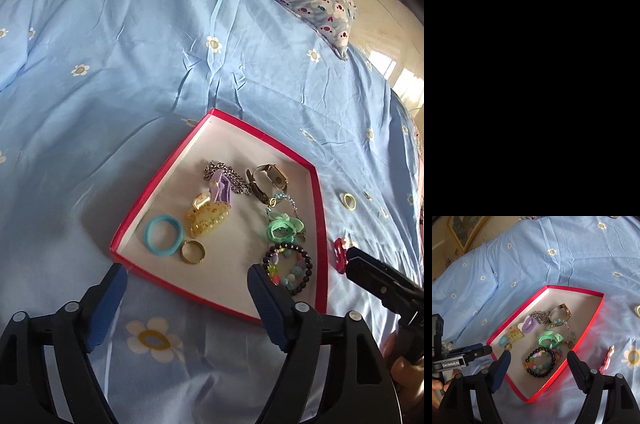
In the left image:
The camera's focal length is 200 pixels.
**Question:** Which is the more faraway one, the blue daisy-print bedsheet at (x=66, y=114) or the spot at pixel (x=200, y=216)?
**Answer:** The blue daisy-print bedsheet at (x=66, y=114).

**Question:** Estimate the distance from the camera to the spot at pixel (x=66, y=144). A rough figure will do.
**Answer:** 21 cm.

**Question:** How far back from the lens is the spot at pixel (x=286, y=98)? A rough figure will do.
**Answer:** 46 cm.

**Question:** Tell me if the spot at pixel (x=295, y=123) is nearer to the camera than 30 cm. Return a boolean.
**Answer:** False

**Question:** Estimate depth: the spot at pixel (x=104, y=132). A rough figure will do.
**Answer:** 23 cm.

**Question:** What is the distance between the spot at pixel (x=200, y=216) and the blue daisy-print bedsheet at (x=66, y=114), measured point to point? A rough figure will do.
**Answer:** 28 cm.

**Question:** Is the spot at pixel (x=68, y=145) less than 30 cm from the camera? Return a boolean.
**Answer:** True

